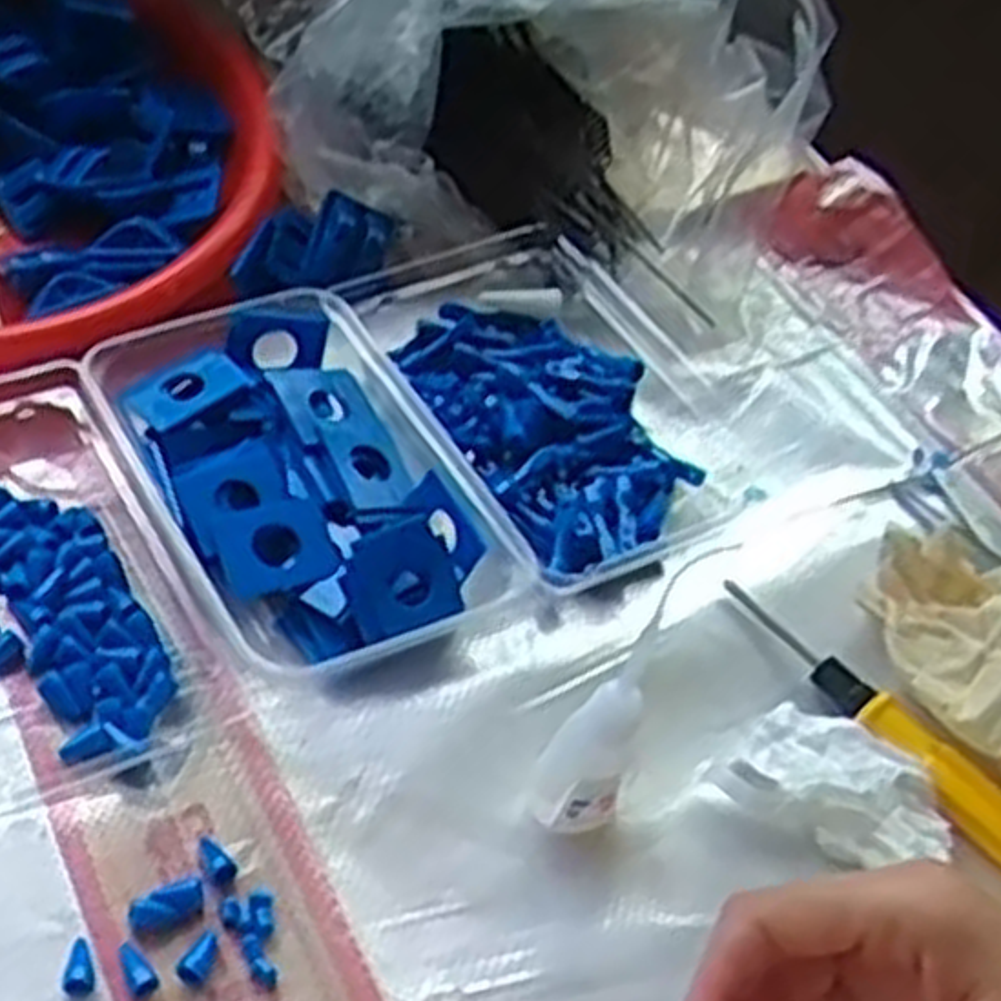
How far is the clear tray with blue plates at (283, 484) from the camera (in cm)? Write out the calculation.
Endpoints: (199, 313), (407, 650)
Actual size ~ 14.6 cm
Size in the image = sqrt((407 - 199)**2 + (650 - 313)**2) = 396 px
Focal length ~ 1430 px
Distance = focal length * actual size / size in the image = 1430 * 14.6 / 396 = 52.7 cm
